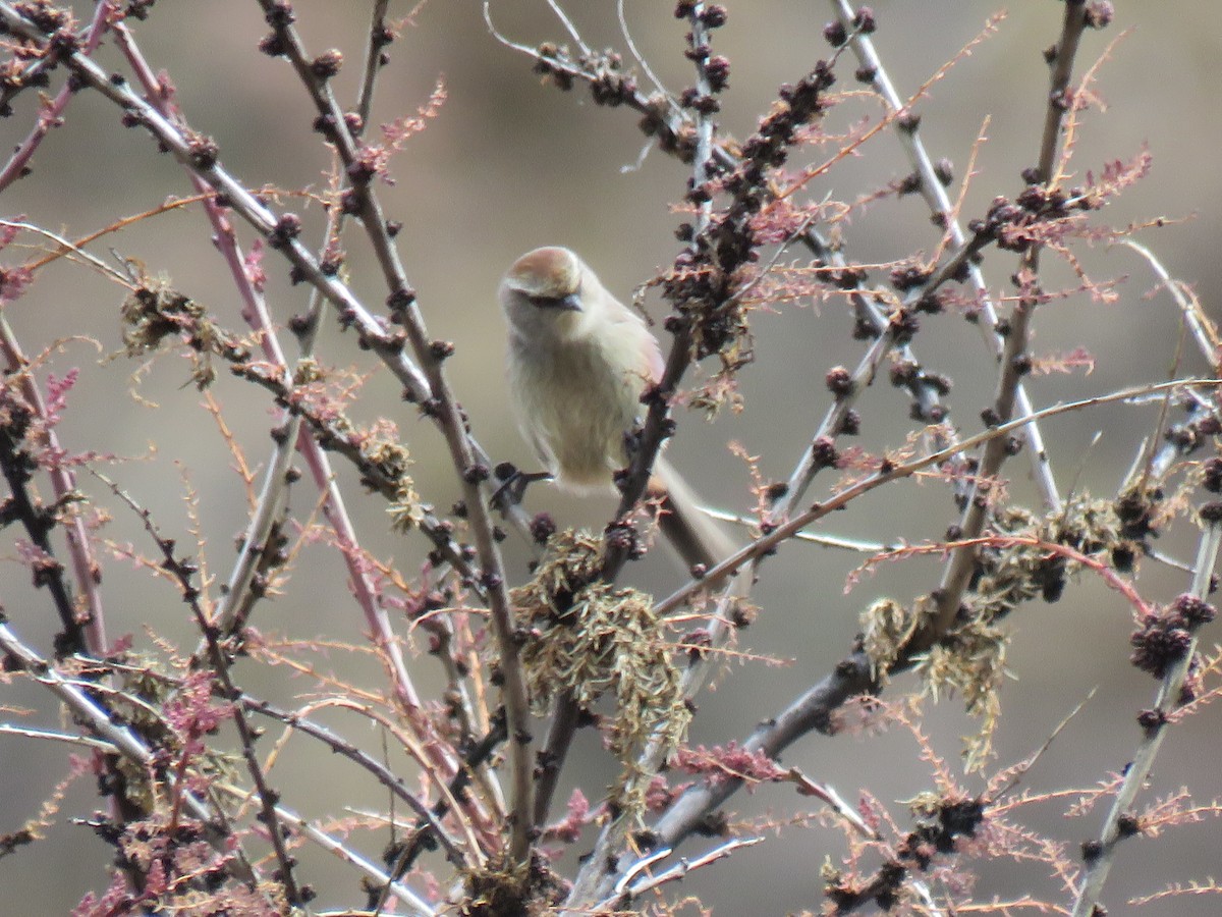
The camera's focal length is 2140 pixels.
(1) Do you know how wide the bird at <589, 387> is in cm?
Solution: 4.4 cm.
